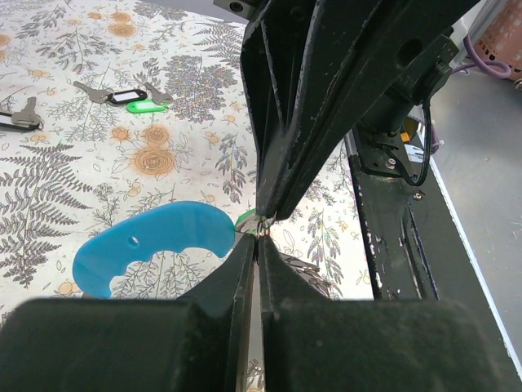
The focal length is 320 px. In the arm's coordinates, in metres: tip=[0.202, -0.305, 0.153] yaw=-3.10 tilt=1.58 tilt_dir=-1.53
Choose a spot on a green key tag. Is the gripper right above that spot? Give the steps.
Green key tag: pixel (140, 106)
Spot straight below the gripper: (254, 239)
Gap right in the image ≈ -0.124 m
Gap up in the image ≈ 0.255 m
Image right, in the arm's axes = (cos(yaw), sin(yaw)) = (cos(-3.10), sin(-3.10)) = (-0.999, -0.042)
Image up, in the arm's axes = (-sin(yaw), cos(yaw)) = (0.042, -0.999)
Move = gap right × image right + gap up × image up = -0.124 × (-0.999, -0.042) + 0.255 × (0.042, -0.999) = (0.135, -0.250) m
Goal = tip + move = (0.202, -0.305) + (0.135, -0.250) = (0.337, -0.555) m
Distance to move = √(0.135² + (-0.250)²) = 0.284 m
Lined up (within 0.02 m)? 0.284 ≥ 0.02, so no
